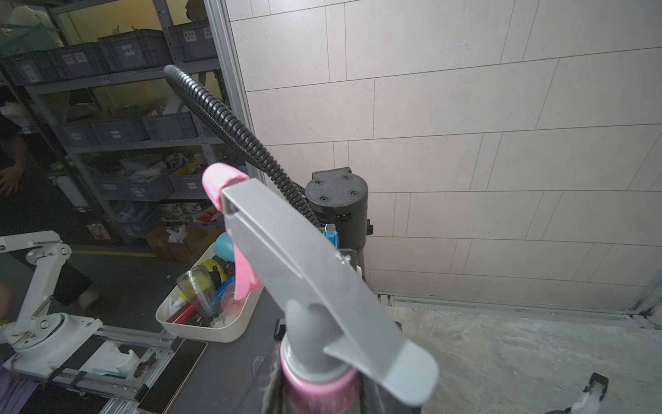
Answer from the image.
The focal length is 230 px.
How far does the pink collar located at (319, 387) lie from the point of view of this shot?
Options: 1.4 inches | 2.9 inches | 6.1 inches | 0.7 inches

2.9 inches

